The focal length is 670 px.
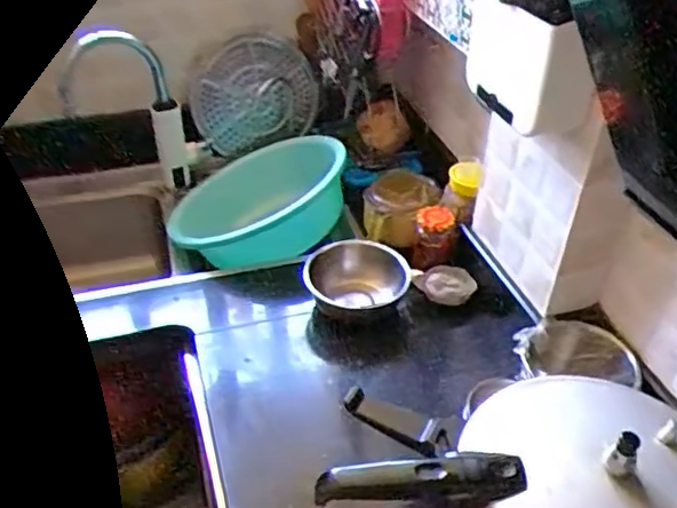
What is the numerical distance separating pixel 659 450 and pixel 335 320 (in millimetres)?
583

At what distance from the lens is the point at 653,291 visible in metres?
0.941

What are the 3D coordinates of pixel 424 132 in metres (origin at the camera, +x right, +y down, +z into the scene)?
(0.177, -0.250, 1.386)

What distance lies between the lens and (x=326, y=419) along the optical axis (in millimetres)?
981

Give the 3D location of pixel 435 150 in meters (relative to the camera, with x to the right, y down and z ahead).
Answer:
(0.202, -0.216, 1.410)

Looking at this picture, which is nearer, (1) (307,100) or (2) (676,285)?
(2) (676,285)

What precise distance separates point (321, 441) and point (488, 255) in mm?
414

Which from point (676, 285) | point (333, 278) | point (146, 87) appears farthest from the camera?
point (146, 87)

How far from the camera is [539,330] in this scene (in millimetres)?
971

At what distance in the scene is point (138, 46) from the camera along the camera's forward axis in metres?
1.226

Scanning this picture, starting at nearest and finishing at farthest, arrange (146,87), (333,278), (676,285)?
(676,285)
(333,278)
(146,87)

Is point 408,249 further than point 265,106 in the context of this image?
No

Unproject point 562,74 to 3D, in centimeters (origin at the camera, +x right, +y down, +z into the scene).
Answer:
(26.9, -21.5, 81.1)

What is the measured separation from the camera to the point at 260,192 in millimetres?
1364

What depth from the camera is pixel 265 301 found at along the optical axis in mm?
1167

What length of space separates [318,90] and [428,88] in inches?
9.44

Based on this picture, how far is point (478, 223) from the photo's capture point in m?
1.145

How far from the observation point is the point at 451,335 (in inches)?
41.95

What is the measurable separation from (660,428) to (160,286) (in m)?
0.830

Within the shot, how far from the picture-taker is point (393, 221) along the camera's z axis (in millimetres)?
1232

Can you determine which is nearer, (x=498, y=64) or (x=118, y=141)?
(x=498, y=64)

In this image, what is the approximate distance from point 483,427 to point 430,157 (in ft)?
2.809

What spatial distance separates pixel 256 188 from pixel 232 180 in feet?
0.180
